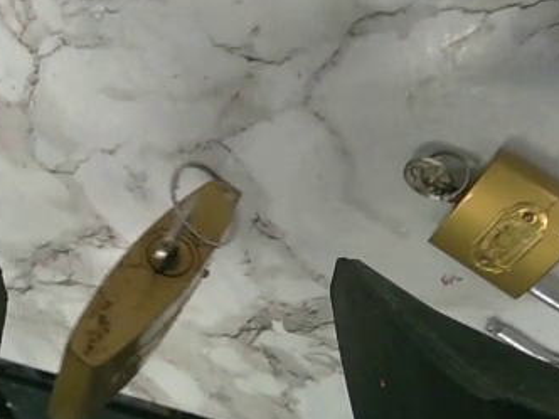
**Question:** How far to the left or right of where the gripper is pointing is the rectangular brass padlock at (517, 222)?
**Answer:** Right 9.7 centimetres

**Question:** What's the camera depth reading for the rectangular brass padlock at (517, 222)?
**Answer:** 18.4 centimetres

